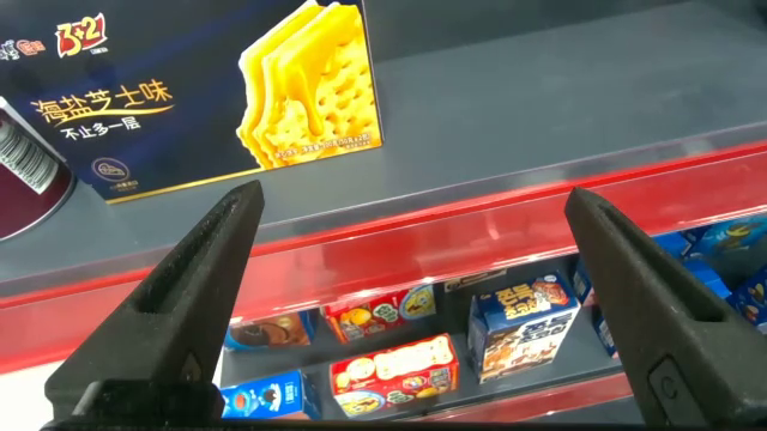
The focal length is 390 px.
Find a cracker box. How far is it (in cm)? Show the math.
Location: (381, 378)
Opposite edges: (334, 392), (456, 360)
Size in the image = sqrt((456 - 334)^2 + (392 - 360)^2) = 126 px
Actual size: about 14.3 cm
Depth = focal length * actual size / size in the image = 390 * 14.3 / 126 = 44.3 cm
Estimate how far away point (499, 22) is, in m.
0.29
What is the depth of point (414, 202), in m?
0.20
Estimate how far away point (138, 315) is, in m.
0.08
